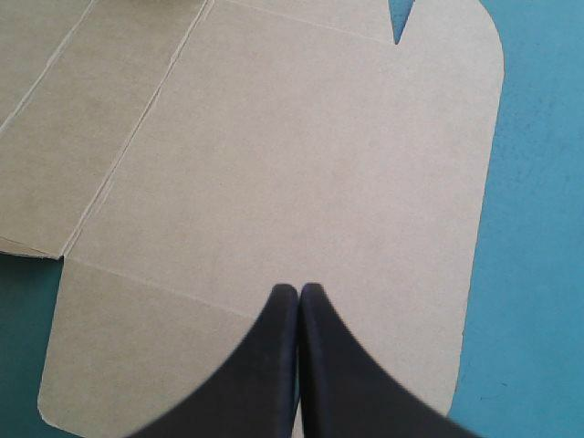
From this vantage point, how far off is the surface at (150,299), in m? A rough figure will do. 0.31 m
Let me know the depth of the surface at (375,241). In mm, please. 344 mm
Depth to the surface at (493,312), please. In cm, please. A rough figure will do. 33 cm
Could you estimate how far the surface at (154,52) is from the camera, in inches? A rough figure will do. 16 in
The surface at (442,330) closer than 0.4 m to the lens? yes
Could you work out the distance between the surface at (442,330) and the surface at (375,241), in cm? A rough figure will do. 8 cm
